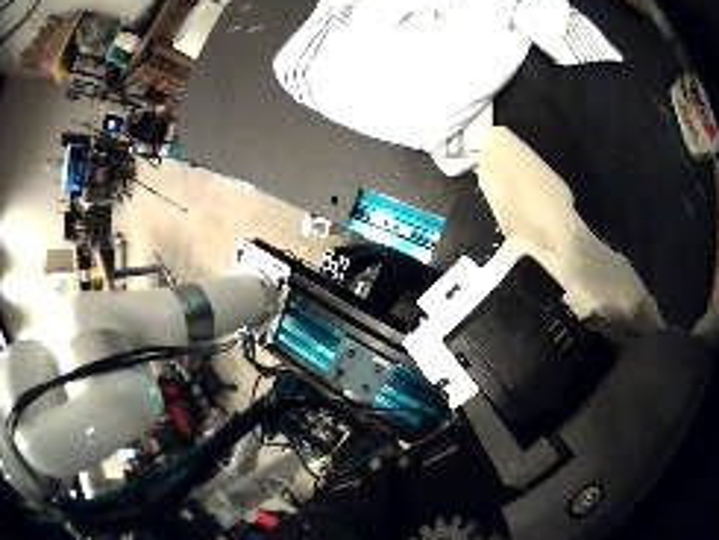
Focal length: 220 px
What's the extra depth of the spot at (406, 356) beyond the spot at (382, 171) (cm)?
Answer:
10.4
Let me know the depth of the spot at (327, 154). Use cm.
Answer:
22.8
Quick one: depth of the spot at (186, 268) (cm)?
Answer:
162.0
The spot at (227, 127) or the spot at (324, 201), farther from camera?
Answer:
spot at (227, 127)
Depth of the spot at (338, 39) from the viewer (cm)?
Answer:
17.9
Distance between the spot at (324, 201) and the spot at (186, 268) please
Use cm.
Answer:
203.0
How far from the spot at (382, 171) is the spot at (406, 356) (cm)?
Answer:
24.9
